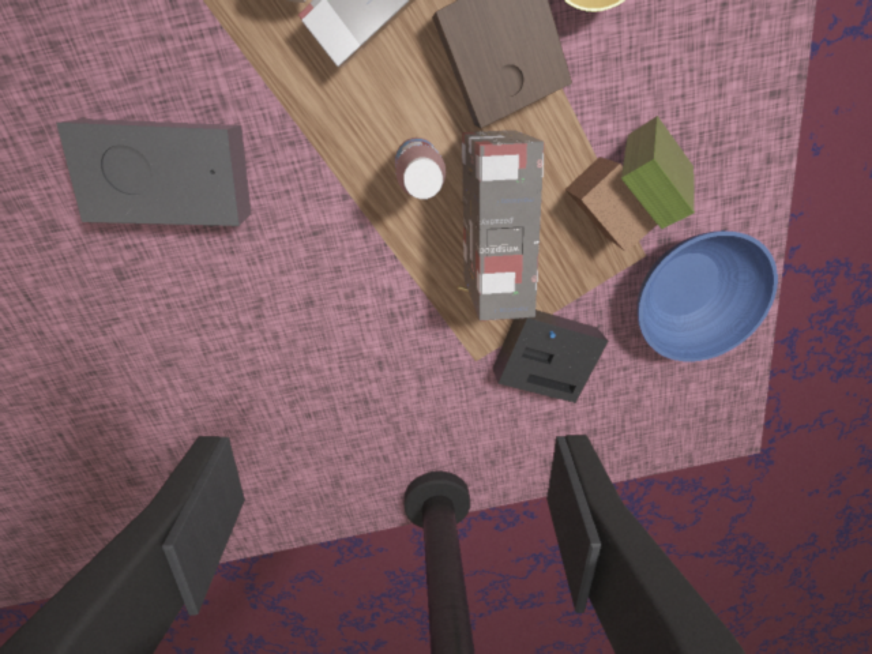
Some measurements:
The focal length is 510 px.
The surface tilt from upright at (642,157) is 1 deg.
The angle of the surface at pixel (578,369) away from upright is 90 deg.
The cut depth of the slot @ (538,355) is 1 cm.
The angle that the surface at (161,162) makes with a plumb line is 90 deg.
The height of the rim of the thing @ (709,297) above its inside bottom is 4 cm.
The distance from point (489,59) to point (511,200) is 13 cm.
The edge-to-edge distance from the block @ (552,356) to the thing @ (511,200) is 4 cm.
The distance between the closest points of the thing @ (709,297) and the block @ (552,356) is 4 cm.
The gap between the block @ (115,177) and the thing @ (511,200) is 21 cm.
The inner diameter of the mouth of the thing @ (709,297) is 14 cm.
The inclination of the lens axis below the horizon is 64 deg.
